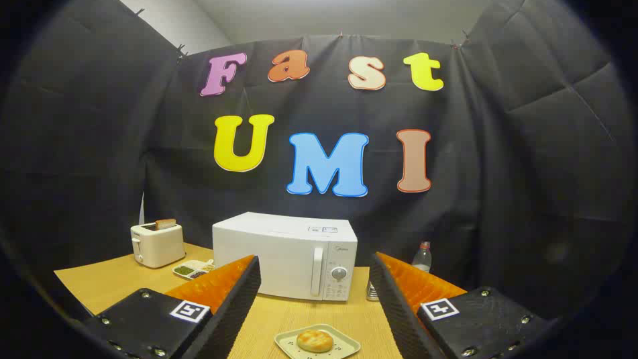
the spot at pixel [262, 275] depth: 56cm
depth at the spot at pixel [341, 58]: 95cm
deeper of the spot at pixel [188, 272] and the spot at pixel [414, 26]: The spot at pixel [414, 26]
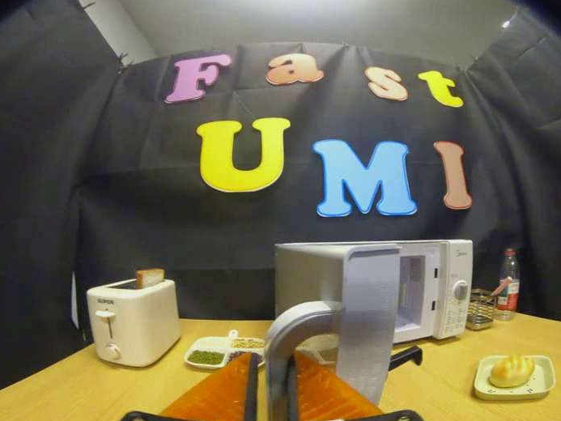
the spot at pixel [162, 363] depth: 38cm
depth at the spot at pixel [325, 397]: 8cm
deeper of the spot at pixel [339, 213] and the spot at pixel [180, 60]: The spot at pixel [180, 60]
